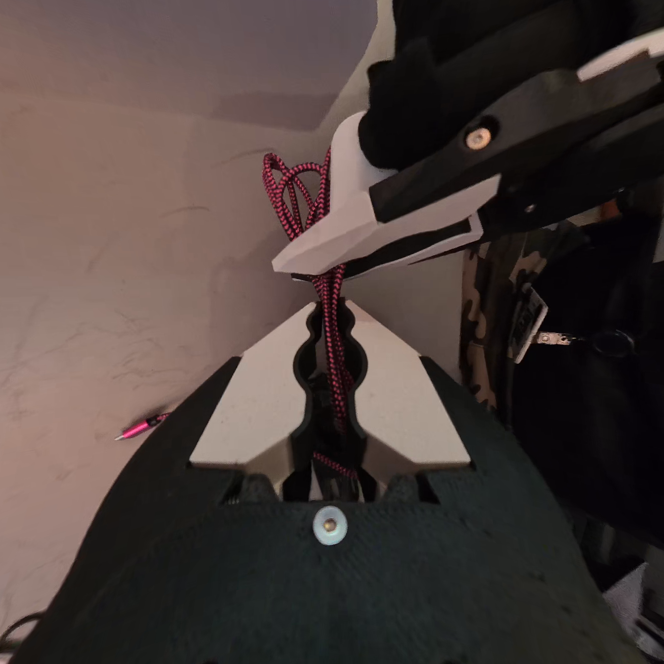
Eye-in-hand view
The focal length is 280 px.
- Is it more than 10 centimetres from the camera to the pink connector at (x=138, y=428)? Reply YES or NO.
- YES
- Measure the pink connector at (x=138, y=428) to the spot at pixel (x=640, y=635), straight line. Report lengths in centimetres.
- roughly 76.8 centimetres
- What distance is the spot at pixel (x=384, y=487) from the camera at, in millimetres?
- roughly 76 millimetres
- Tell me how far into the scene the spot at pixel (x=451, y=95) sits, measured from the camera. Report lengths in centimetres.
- roughly 8.3 centimetres
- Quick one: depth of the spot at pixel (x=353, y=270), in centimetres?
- roughly 14.6 centimetres
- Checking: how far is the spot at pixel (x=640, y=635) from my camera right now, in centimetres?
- roughly 43.0 centimetres
